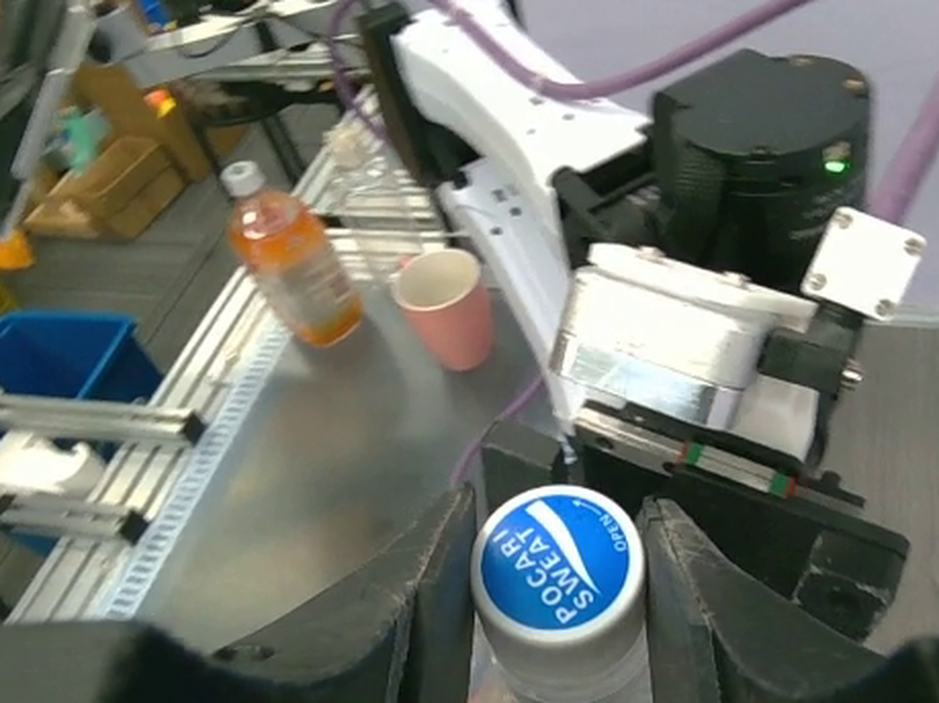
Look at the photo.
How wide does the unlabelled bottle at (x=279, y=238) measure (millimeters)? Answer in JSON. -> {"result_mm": 84}
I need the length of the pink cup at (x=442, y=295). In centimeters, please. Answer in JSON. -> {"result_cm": 11.7}
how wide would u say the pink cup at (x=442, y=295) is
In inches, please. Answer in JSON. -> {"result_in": 3.0}
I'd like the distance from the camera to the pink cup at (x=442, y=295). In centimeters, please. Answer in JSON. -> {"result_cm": 78.8}
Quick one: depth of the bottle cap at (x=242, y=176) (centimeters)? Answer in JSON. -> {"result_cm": 73.3}
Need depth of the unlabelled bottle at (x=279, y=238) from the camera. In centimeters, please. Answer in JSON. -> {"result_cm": 75.8}
